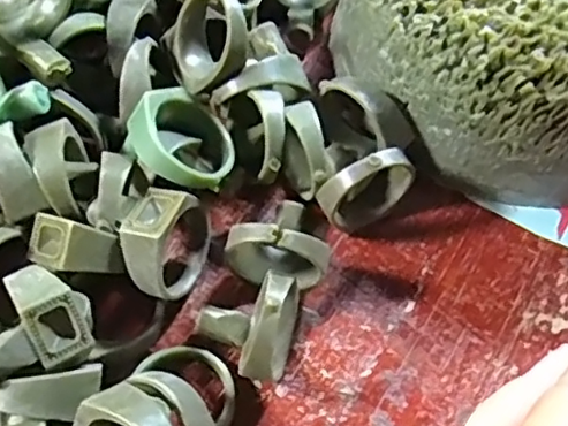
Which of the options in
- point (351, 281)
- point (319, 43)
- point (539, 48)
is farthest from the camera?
point (319, 43)

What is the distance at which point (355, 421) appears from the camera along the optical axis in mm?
170

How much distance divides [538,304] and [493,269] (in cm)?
1.4

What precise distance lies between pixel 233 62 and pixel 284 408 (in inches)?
3.54

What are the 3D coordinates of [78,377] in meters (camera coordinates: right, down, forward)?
(-0.045, 0.036, 0.151)

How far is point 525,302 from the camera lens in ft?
0.60

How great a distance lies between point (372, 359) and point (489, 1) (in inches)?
3.73

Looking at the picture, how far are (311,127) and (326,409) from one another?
0.07m

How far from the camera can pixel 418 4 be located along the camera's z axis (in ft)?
0.58

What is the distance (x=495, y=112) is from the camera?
17.2 centimetres

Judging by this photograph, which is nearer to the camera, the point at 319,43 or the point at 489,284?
the point at 489,284

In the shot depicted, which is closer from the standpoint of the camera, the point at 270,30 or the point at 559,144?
the point at 559,144

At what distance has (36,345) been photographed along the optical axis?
0.485 feet

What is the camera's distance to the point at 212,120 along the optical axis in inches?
7.35

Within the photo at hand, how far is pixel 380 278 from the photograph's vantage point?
186 millimetres

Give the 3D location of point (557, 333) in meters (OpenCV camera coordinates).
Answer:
(0.071, 0.031, 0.180)

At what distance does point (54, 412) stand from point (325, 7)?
14.7 cm

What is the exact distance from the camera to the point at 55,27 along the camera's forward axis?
19.1cm

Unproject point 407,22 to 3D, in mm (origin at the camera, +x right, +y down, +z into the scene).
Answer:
(31, -49, 176)

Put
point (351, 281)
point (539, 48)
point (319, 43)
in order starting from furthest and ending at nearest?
point (319, 43) > point (351, 281) > point (539, 48)

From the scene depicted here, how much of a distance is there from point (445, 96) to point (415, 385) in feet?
0.24

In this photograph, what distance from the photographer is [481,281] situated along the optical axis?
0.611 ft
